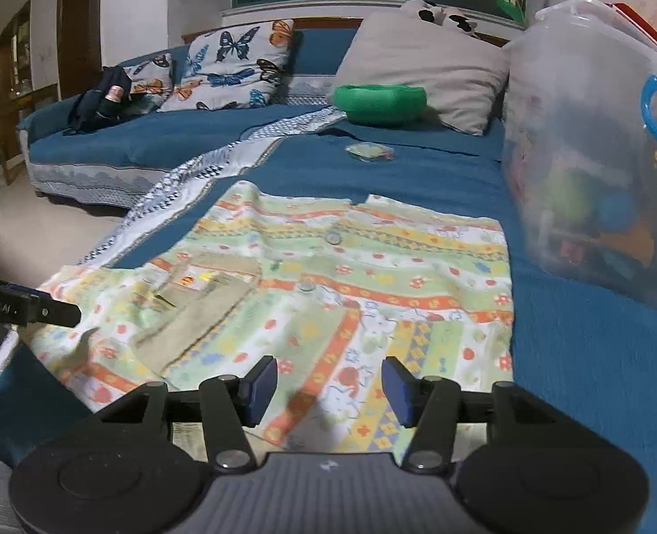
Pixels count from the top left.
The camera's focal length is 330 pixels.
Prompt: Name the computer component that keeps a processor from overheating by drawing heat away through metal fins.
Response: A heat sink

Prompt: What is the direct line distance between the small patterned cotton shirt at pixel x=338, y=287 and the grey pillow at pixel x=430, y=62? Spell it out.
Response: One hundred one centimetres.

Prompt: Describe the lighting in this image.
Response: The scene is lit by soft, fairly even indoor light.

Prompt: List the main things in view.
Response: Patterned shirt, blue bedspread, sofa, butterfly pillows, plain pale pillow, green ring-like object, clear plastic bin, black bag, black gripper

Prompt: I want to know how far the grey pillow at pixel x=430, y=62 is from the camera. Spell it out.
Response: Ninety centimetres.

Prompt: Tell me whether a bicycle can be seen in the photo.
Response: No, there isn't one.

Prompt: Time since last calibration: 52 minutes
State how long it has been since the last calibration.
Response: It has been 52 minutes since the last calibration.

